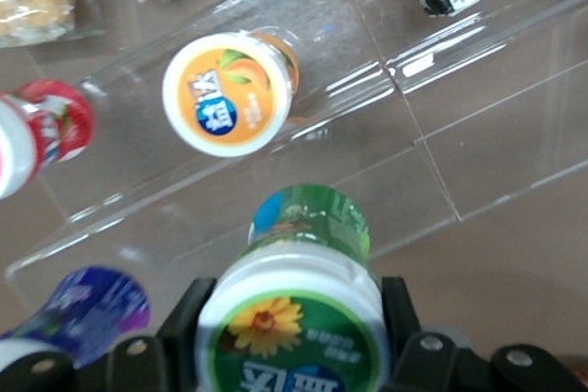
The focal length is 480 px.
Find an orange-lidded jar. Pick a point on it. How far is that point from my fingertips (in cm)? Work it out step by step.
Where the fingertips would meet: at (302, 295), depth: about 15.5 cm
Orange-lidded jar: at (229, 94), depth: about 20.7 cm
Forward = object depth - fingertip depth = 20.7 - 15.5 = 5.2 cm
Right of the fingertips: about -3.5 cm
Down from the fingertips: about -7.0 cm
Straight-line distance = sqrt(forward^2 + right^2 + down^2) = sqrt(5.2^2 + (-3.5)^2 + (-7.0)^2) = 9.4 cm
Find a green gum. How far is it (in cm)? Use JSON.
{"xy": [292, 342], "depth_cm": 12.4}
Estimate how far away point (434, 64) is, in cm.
36.3
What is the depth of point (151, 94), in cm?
37.7
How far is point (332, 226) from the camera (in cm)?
16.4
